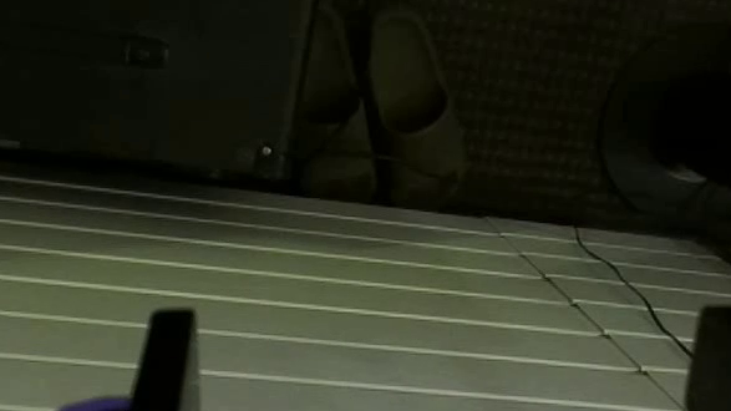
[request] Distance of the spot at pixel (644,152) from the lens?
[reply] 4.4 ft
[request] How far away does the spot at pixel (224,307) sit from the point where this was shot?
[reply] 2.6 ft
[request] Do you think the spot at pixel (395,29) or the spot at pixel (287,67) is closer to the camera?
[reply] The spot at pixel (287,67)
